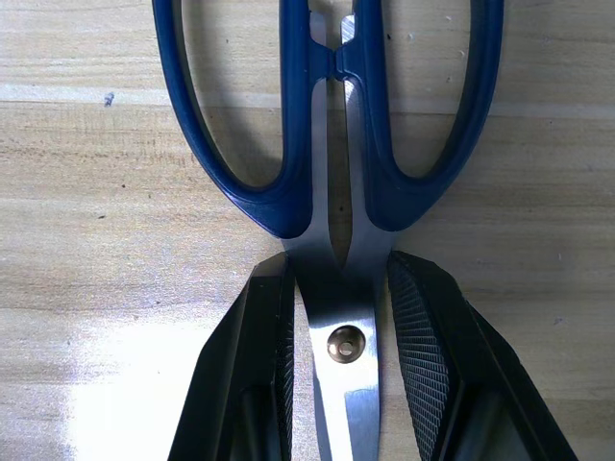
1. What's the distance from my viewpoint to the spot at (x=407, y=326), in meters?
0.092
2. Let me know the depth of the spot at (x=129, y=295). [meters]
0.109
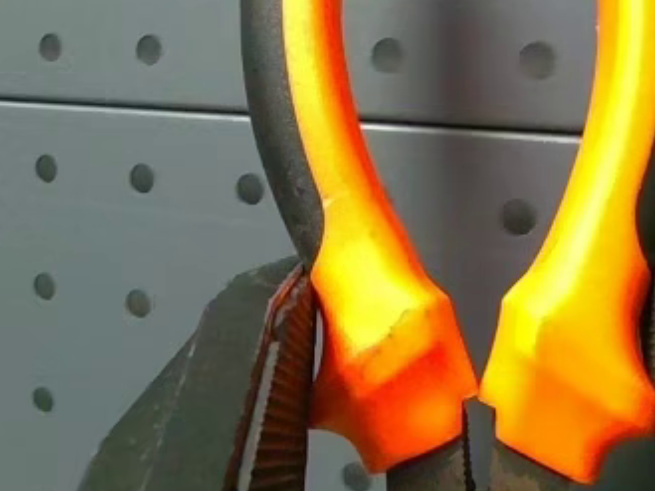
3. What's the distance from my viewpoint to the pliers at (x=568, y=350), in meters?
0.081
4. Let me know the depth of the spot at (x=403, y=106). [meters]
0.134
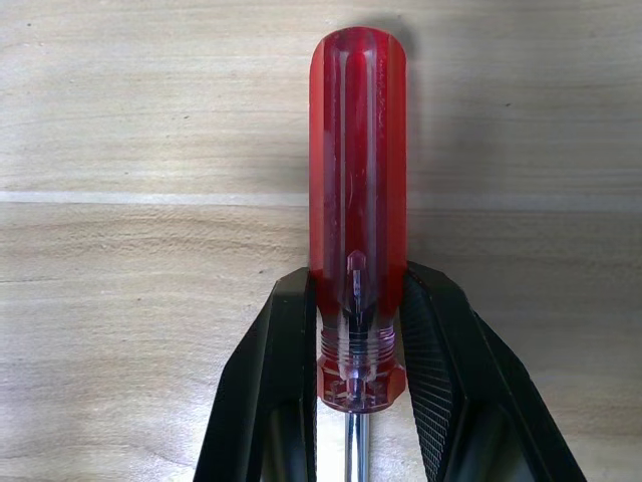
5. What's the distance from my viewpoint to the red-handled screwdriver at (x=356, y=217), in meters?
0.087
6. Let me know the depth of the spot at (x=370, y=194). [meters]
0.087
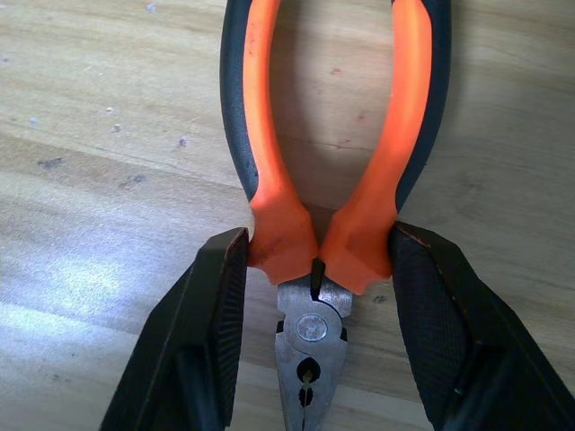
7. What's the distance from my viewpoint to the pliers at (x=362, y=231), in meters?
0.092
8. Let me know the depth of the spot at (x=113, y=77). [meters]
0.107
